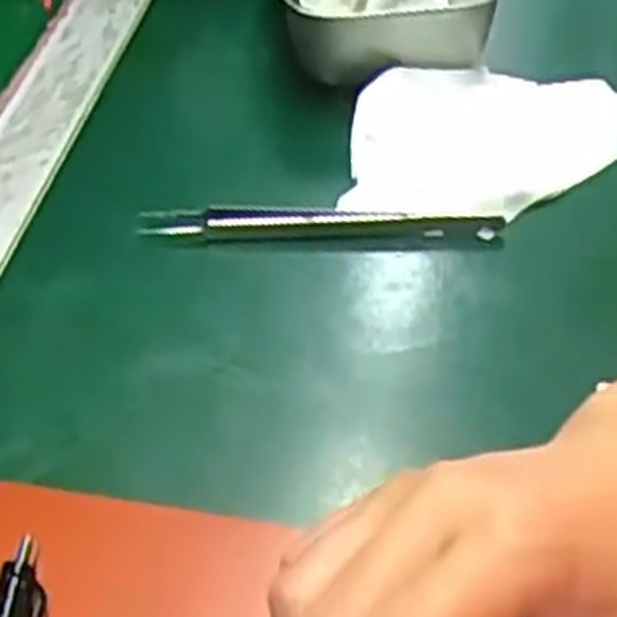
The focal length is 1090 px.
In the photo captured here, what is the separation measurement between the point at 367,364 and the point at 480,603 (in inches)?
7.22

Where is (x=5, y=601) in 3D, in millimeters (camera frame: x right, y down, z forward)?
(-88, 85, 309)

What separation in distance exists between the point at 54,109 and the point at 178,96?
0.207 ft

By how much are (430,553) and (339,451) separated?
137 mm

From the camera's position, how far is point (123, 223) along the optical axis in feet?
1.519

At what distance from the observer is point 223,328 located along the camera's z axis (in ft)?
1.370

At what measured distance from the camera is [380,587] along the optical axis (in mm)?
243

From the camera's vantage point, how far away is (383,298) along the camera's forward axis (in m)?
0.435

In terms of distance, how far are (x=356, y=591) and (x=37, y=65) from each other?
362mm

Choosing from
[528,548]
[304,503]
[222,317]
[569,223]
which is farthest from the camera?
[569,223]

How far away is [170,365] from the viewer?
1.334 feet

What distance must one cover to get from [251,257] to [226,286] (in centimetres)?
2.0

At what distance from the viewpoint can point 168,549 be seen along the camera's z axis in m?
0.333

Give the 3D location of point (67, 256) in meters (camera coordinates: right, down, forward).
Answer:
(-0.098, -0.021, 0.451)

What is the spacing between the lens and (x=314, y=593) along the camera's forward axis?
25.4cm

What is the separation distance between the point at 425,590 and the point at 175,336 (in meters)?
0.199

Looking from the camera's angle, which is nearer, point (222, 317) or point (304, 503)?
point (304, 503)

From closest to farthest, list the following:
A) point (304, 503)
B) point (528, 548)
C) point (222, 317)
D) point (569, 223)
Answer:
point (528, 548) → point (304, 503) → point (222, 317) → point (569, 223)

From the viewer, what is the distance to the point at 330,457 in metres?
0.381

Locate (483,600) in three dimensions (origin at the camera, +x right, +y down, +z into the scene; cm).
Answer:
(3.9, 6.4, 23.4)

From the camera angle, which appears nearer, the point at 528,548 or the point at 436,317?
the point at 528,548

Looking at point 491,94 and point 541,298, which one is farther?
point 491,94

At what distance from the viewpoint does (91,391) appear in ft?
1.303
